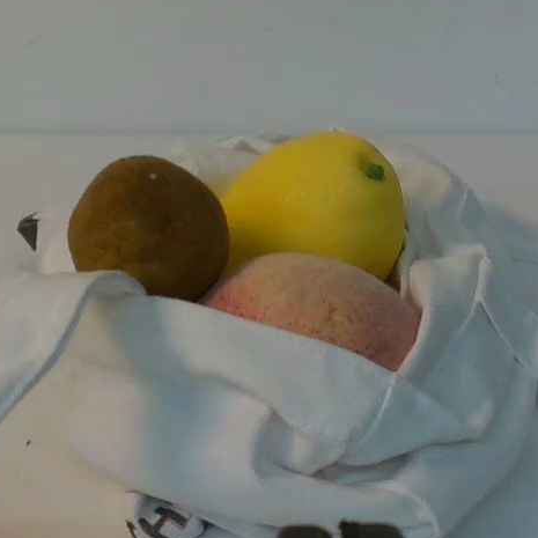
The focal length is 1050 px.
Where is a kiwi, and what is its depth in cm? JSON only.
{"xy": [146, 229], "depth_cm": 33.0}
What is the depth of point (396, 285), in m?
0.384
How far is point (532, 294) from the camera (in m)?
0.447
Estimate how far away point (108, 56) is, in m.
0.578
